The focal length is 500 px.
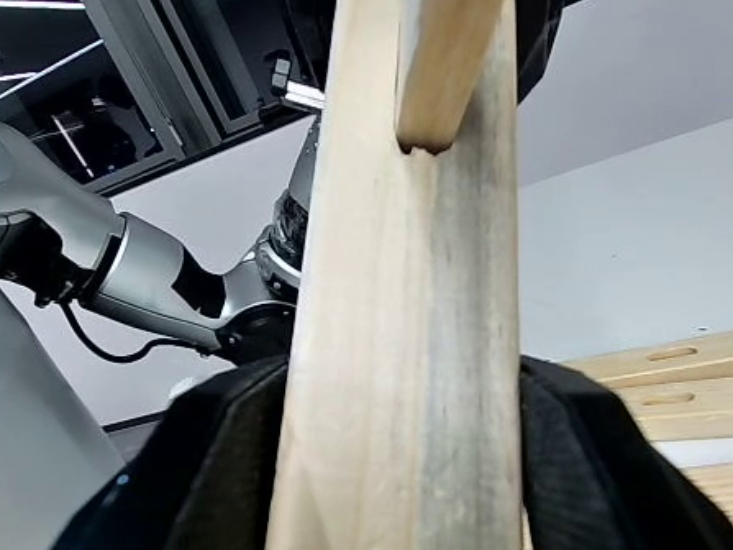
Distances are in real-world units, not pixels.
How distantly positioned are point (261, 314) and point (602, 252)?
36.9 centimetres

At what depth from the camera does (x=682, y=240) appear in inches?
19.09

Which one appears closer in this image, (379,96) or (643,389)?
(379,96)

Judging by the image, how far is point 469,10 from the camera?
71 millimetres

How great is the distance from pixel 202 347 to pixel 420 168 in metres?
0.35

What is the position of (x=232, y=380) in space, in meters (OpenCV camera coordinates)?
(-0.022, 0.018, 0.084)

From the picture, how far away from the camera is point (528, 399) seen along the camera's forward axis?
0.259 ft

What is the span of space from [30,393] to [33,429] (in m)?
0.02

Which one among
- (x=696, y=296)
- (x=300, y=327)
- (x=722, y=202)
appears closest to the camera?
(x=300, y=327)

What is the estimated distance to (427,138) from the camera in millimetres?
95

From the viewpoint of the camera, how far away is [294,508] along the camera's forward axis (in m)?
0.07

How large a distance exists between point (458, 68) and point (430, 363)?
46mm

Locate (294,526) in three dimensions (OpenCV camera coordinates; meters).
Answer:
(-0.011, 0.038, 0.072)

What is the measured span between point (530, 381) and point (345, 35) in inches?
3.19

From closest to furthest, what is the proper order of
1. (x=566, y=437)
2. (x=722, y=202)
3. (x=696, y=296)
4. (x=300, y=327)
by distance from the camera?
(x=566, y=437) < (x=300, y=327) < (x=696, y=296) < (x=722, y=202)

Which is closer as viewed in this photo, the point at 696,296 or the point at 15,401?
the point at 15,401

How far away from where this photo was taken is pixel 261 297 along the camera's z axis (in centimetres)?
40.6

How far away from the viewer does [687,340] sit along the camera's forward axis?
33.3 centimetres

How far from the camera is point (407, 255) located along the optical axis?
0.294ft

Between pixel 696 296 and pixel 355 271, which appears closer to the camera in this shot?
pixel 355 271

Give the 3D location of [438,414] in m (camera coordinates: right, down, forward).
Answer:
(0.012, 0.022, 0.077)

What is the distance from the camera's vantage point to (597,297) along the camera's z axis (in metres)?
0.46
